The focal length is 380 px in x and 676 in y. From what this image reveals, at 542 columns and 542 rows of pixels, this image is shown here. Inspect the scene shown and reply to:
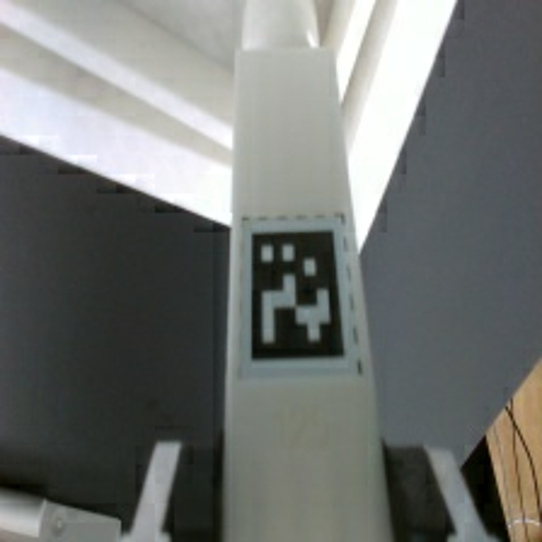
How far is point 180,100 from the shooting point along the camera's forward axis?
0.520ft

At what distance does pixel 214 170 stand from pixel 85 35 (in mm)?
59

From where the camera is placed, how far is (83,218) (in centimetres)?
21.5

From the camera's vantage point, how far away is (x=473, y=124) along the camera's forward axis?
19.2 cm

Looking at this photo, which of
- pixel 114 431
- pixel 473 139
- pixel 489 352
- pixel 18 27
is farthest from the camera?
pixel 114 431

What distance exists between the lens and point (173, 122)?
162mm

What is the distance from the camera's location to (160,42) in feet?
0.542

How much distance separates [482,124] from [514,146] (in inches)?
0.79

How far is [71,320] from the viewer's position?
0.249 m

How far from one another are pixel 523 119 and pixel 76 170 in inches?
9.00

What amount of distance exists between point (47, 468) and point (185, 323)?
0.171 metres

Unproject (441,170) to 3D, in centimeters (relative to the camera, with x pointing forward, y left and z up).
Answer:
(20.3, -8.8, 2.9)

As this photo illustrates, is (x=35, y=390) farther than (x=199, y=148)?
Yes

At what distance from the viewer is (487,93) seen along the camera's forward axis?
18.5 centimetres

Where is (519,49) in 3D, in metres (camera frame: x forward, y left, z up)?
(0.175, -0.112, 0.056)

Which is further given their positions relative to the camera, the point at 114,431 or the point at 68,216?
the point at 114,431

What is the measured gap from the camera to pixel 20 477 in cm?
33.2

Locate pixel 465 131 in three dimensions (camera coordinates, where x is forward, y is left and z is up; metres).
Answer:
(0.194, -0.096, 0.038)

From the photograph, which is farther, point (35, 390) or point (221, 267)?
point (35, 390)

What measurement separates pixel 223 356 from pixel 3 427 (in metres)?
0.185

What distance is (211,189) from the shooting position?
17.0 cm

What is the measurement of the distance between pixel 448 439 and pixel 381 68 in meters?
0.229

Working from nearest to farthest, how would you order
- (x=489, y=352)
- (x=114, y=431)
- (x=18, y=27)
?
(x=18, y=27) → (x=489, y=352) → (x=114, y=431)
